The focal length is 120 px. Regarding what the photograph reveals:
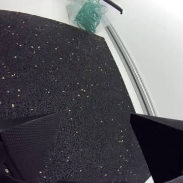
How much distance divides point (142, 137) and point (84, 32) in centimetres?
44.5

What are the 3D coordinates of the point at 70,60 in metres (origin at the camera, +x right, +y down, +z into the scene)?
(-0.058, -0.085, 0.304)

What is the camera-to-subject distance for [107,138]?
0.258 m

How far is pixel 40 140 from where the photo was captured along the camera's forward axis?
7.0 centimetres

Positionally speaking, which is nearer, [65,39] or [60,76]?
[60,76]

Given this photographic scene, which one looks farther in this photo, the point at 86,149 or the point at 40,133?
the point at 86,149

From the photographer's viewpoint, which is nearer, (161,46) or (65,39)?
(65,39)

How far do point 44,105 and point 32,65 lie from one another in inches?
3.65

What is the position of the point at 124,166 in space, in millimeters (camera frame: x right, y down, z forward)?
(83, 195, 244)

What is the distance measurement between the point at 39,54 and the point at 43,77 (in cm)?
6.8

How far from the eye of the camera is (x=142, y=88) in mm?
447

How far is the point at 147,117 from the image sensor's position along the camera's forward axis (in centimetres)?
7.4

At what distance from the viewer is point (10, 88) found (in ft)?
0.583

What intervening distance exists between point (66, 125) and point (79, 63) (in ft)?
0.592

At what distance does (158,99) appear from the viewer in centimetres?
42.9

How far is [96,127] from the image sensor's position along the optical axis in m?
0.256

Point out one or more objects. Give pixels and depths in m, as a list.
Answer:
- bin (90, 12): 0.367 m

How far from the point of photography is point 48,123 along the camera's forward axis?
8.2 cm
